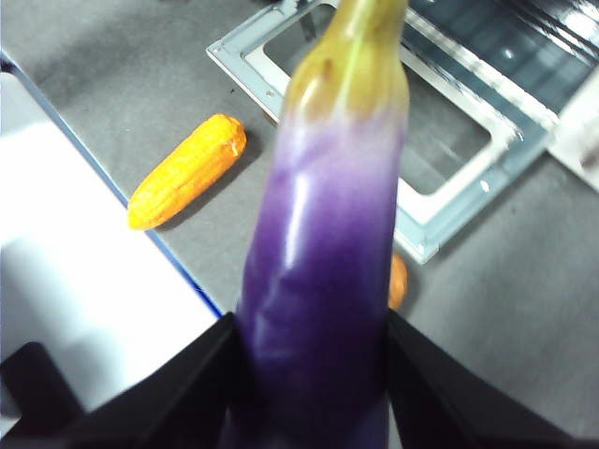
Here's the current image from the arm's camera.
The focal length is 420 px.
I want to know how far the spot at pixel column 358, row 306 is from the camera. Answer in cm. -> 10
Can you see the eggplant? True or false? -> True
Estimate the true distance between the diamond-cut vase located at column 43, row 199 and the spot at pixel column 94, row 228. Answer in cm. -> Diamond-cut vase not found
